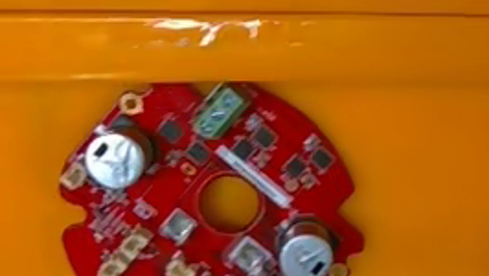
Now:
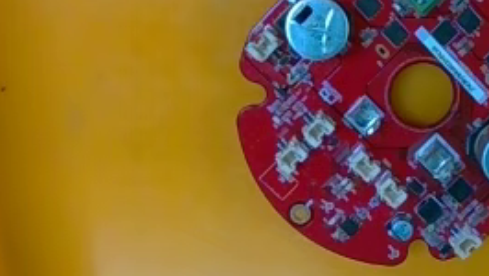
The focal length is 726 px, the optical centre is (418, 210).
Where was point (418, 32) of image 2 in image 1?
[218, 150]
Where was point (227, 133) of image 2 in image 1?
[57, 249]
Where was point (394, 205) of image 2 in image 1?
out of view
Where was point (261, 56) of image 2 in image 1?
[74, 184]
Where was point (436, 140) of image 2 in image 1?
[247, 242]
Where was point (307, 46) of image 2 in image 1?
[108, 177]
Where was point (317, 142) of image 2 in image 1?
[133, 254]
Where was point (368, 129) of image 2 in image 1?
[182, 238]
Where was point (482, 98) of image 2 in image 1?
[285, 202]
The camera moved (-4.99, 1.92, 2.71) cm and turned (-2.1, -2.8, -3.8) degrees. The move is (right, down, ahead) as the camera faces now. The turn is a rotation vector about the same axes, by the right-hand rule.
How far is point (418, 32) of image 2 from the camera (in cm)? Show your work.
Match in image 1: (218, 150)
Lens distortion: small
Corrected for the turn = (218, 150) rotated by (2.1, 2.8, 3.8) degrees = (260, 112)
Shift in x = 260 - 418 = -158 px
Pixels from centre = 260 - 418 = -158 px
Depth = (focal length * move right - pixels from centre * move ahead) / shift = (726 * (-4.99) - (-158) * 2.71) / (-158) = (-3622.74 - (-428.18)) / (-158) = -3194.56 / (-158) = 20.2 cm
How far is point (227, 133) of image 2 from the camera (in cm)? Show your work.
Match in image 1: (57, 249)
Lens distortion: small
Corrected for the turn = (57, 249) rotated by (2.1, 2.8, 3.8) degrees = (100, 200)
Shift in x = 100 - 227 = -127 px
Pixels from centre = 100 - 418 = -318 px
Depth = (focal length * move right - pixels from centre * move ahead) / shift = (726 * (-4.99) - (-318) * 2.71) / (-127) = (-3622.74 - (-861.78)) / (-127) = -2760.96 / (-127) = 21.7 cm
